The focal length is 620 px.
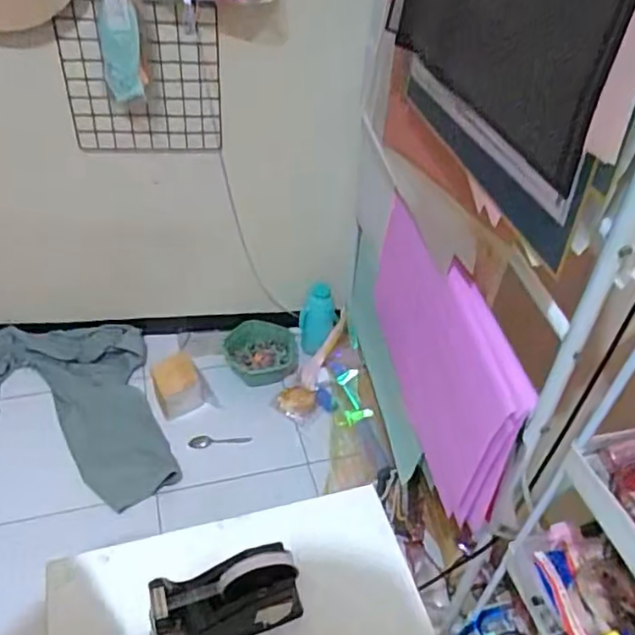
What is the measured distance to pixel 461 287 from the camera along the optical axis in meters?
1.191

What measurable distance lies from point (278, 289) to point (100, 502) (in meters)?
0.758

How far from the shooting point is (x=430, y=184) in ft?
3.937

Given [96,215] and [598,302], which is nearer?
[598,302]

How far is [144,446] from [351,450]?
54.0 cm

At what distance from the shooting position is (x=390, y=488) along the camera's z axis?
1495 mm

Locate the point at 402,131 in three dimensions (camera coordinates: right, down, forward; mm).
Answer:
(160, -349, 1159)

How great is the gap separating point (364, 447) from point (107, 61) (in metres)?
1.093

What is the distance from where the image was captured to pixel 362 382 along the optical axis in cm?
172.1

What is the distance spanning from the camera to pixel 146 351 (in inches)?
73.40

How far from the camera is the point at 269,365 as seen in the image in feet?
5.968

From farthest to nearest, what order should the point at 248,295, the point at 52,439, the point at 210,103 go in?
the point at 248,295 > the point at 52,439 > the point at 210,103

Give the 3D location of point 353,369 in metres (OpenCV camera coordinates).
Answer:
(0.102, 0.148, 1.747)

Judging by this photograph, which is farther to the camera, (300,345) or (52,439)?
(300,345)

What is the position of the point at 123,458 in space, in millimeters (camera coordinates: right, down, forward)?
(-496, 360, 1573)

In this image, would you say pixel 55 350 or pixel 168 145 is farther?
pixel 55 350

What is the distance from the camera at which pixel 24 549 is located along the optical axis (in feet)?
4.730

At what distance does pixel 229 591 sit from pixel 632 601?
0.581m

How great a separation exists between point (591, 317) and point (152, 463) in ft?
3.927

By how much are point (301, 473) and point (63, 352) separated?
748 mm

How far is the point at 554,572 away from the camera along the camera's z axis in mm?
863

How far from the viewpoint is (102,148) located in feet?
4.752

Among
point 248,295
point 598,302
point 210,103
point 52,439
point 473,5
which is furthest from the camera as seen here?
point 248,295
